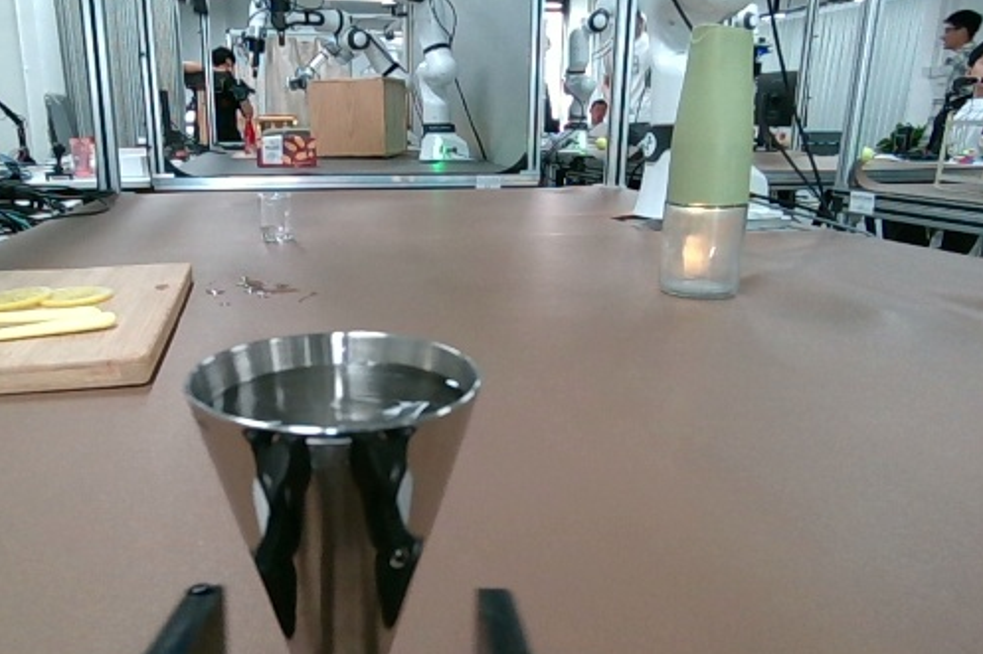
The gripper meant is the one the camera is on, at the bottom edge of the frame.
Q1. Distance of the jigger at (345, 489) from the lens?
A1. roughly 10.4 centimeters

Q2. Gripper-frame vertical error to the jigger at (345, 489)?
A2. up: 4.6 centimeters

